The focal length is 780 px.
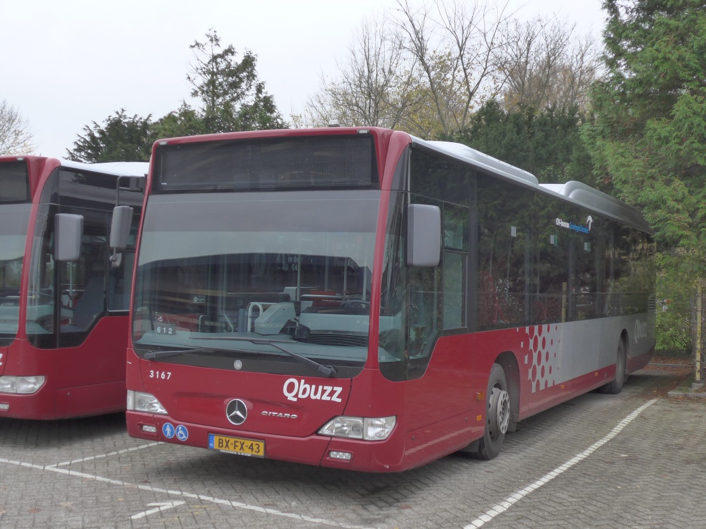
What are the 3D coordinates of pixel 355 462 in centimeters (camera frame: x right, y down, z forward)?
(2, 145, 570)

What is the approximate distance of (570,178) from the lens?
66.3 ft

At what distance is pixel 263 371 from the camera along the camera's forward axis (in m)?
5.97

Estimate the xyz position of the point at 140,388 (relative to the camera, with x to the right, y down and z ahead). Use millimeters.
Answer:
(-1800, 1048, 6578)

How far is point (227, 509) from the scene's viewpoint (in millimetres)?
5840

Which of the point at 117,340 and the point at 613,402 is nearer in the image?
the point at 117,340

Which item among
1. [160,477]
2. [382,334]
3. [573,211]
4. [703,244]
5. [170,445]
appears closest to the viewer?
[382,334]

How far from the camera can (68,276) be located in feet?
27.1

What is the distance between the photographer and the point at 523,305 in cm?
869

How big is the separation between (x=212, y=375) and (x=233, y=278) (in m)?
0.80

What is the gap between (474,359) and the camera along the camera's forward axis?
727 centimetres

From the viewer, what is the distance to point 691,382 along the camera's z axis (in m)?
13.8

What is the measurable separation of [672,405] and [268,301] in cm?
841

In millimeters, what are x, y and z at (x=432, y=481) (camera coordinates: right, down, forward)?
(706, 1935, 6938)

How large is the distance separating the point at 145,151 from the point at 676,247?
22.6 m

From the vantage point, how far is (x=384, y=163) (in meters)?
5.89

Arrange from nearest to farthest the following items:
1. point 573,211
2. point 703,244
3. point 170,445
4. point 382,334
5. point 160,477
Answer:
1. point 382,334
2. point 160,477
3. point 170,445
4. point 573,211
5. point 703,244

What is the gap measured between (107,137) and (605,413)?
26.1m

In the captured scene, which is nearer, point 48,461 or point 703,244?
point 48,461

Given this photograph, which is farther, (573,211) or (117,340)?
(573,211)

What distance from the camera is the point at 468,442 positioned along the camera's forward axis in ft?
23.6

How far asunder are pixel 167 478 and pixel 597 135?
11.3 m

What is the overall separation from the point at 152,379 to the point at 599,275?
7.75 metres
